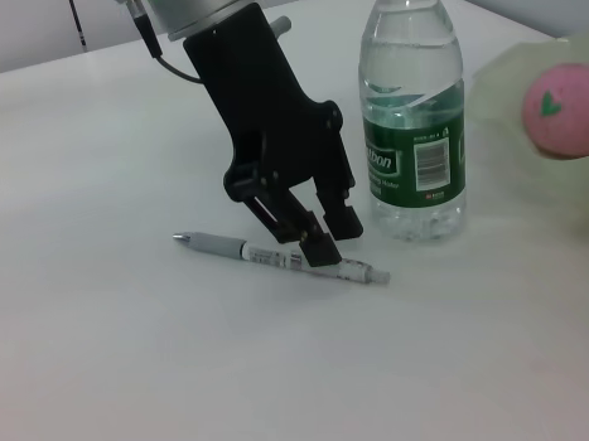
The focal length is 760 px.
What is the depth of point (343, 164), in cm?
42.3
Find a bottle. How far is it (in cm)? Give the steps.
Location: (411, 96)
Endpoints: (360, 91), (463, 85)
Size in pixels = sqrt((463 - 360)^2 + (91 - 85)^2) = 103 px
Real size: about 5.7 cm
Depth = focal length * real size / size in pixels = 760 * 5.7 / 103 = 42.1 cm
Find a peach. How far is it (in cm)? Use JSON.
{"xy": [575, 111], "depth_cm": 50.5}
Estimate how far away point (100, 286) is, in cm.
47.9
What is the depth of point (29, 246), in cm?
53.2
